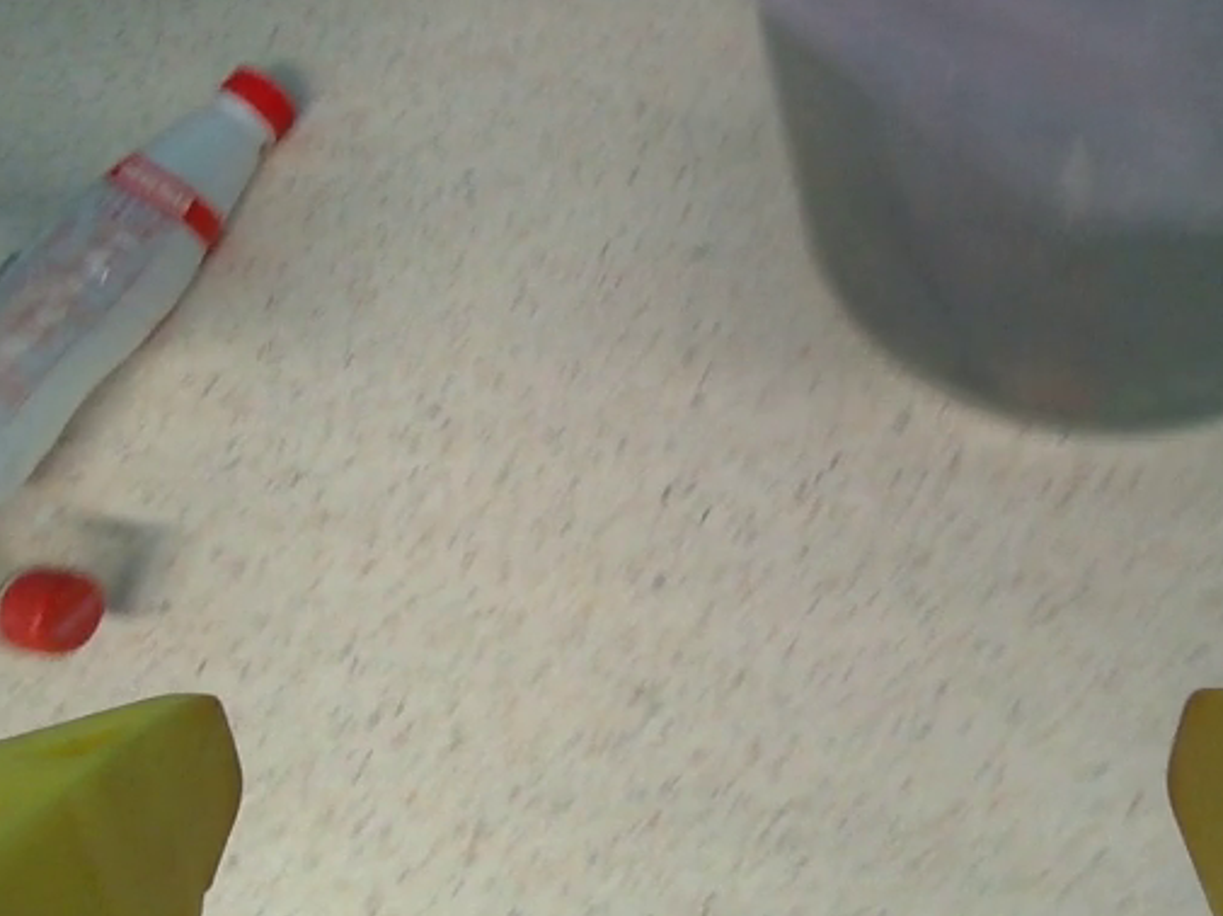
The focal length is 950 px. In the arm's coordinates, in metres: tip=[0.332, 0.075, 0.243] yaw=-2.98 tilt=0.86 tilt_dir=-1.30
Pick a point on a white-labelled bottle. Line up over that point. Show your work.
White-labelled bottle: pixel (83, 296)
Going straight down, the gripper lands at: (791, 773)
Offset right in the picture ≈ -0.255 m
Offset up in the picture ≈ 0.165 m
Picture right, in the arm's axes = (cos(yaw), sin(yaw)) = (cos(-2.98), sin(-2.98)) = (-0.987, -0.161)
Picture up, in the arm's axes = (-sin(yaw), cos(yaw)) = (0.161, -0.987)
Move = offset right × picture right + offset up × picture up = -0.255 × (-0.987, -0.161) + 0.165 × (0.161, -0.987) = (0.278, -0.122) m
Target = tip + move = (0.332, 0.075) + (0.278, -0.122) = (0.610, -0.047) m
Length of the move = √(0.278² + (-0.122)²) = 0.304 m
Lined up before the move (within 0.02 m)? 0.304 ≥ 0.02, so no
